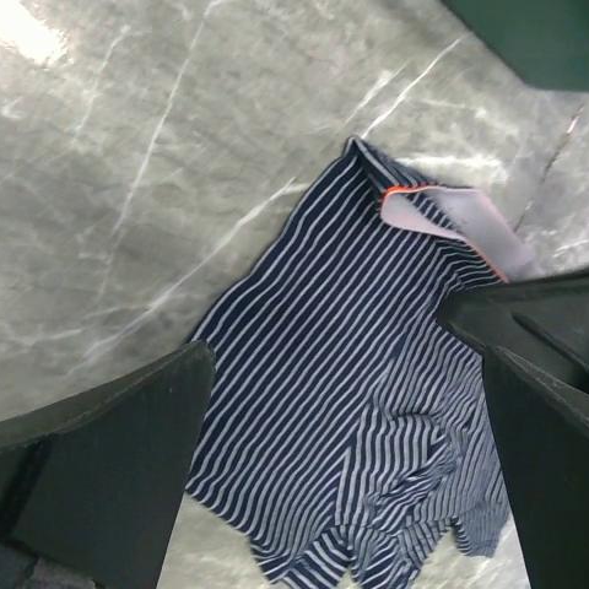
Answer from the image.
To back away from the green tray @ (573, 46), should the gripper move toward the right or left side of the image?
Left
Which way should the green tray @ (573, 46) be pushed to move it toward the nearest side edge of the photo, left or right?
Right
